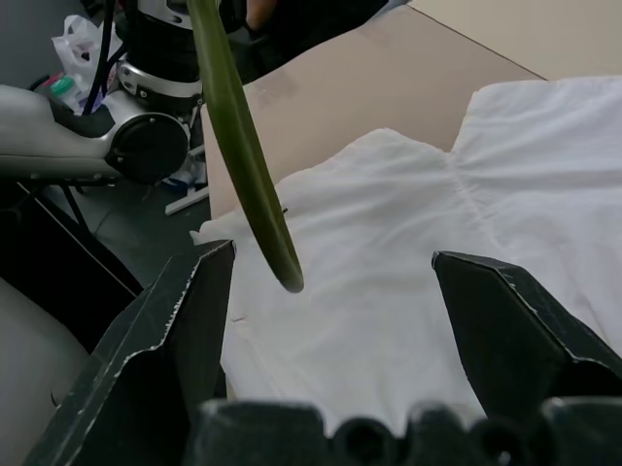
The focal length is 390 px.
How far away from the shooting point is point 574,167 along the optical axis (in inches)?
11.16

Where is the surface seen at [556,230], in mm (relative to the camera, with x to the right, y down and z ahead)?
(170, 0, 262)

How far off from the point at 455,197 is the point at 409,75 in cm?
23.6

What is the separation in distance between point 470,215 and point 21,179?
0.362m

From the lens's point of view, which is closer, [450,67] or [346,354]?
[346,354]

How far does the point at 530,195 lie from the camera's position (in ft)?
0.941

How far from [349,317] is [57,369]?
0.658 feet

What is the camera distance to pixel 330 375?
10.70 inches

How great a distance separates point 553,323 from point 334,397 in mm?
222

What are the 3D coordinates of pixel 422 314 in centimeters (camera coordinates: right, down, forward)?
(8.1, 5.9, 27.2)

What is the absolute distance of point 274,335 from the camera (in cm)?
31.0

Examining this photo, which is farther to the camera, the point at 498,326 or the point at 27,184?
the point at 27,184

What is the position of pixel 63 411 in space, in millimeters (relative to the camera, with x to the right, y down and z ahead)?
(-34, 25, 53)

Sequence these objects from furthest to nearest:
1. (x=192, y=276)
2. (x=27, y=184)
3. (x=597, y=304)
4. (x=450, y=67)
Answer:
(x=450, y=67)
(x=27, y=184)
(x=597, y=304)
(x=192, y=276)

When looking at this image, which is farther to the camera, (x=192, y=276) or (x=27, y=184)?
(x=27, y=184)

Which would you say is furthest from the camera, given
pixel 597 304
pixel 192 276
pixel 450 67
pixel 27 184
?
pixel 450 67

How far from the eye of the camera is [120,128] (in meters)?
0.311

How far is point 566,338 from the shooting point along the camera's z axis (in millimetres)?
60

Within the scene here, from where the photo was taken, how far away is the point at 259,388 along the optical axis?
28.6cm

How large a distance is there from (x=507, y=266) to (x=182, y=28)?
26.6cm

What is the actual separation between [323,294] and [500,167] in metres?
0.176

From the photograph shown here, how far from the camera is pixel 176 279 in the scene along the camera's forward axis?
69 mm

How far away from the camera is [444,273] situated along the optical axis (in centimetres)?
10.0
